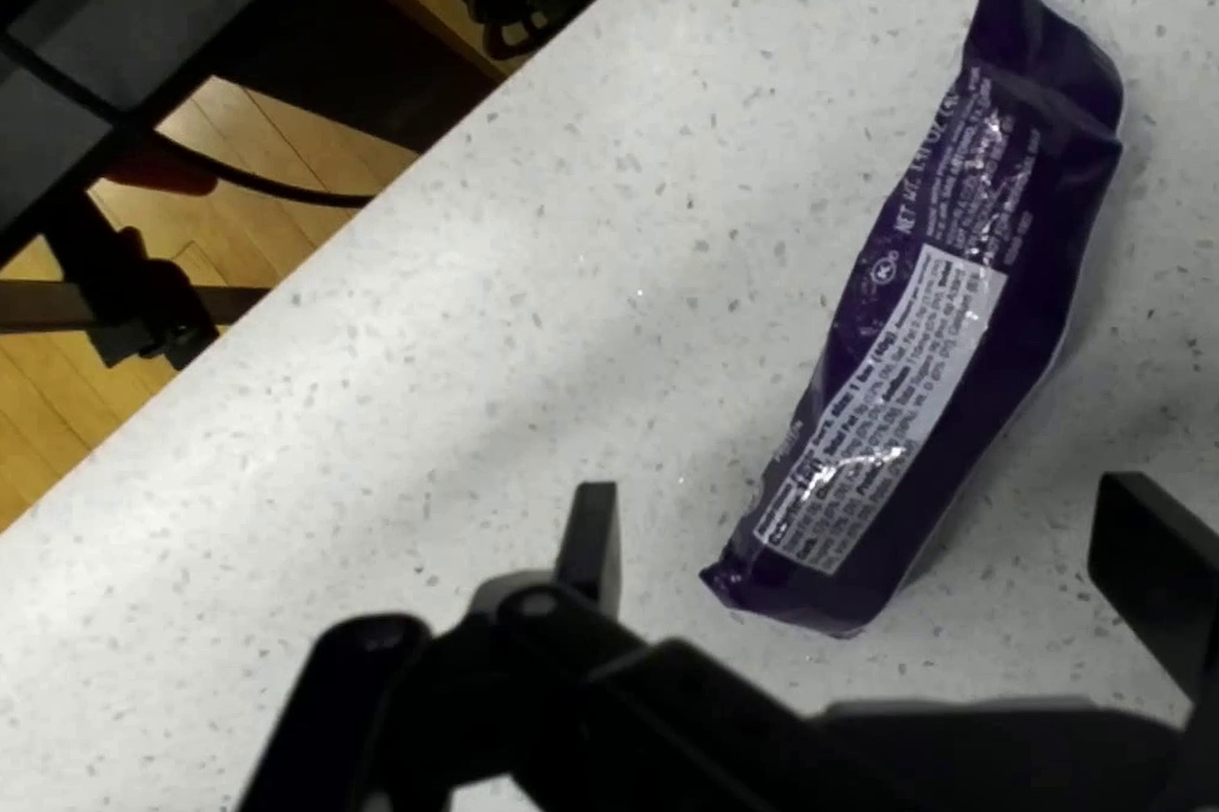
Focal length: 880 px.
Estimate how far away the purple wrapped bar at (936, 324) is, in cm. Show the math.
True size ≈ 4.5 cm
Edges: (847, 281), (1044, 376)
Apparent size = √((1044 − 847)² + (376 − 281)²) = 219 px
Distance from the camera = focal length × true size ÷ apparent size = 880 × 4.5 ÷ 219 = 18.1 cm
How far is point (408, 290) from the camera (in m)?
0.209
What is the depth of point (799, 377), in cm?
20.7
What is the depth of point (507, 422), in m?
0.212
